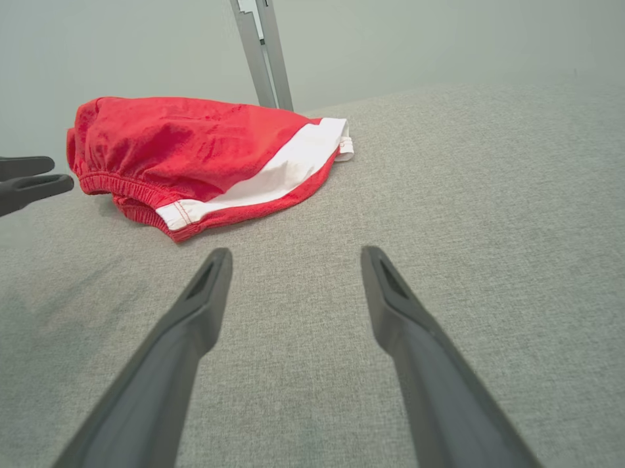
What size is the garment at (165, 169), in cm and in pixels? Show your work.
Real span: about 24.8 cm
Opposite edges: (71, 169), (328, 171)
Span in the image = sqrt((328 - 71)^2 + (171 - 169)^2) = 257 px
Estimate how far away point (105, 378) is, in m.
0.210
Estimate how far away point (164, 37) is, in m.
0.660
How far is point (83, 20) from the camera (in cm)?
63.9
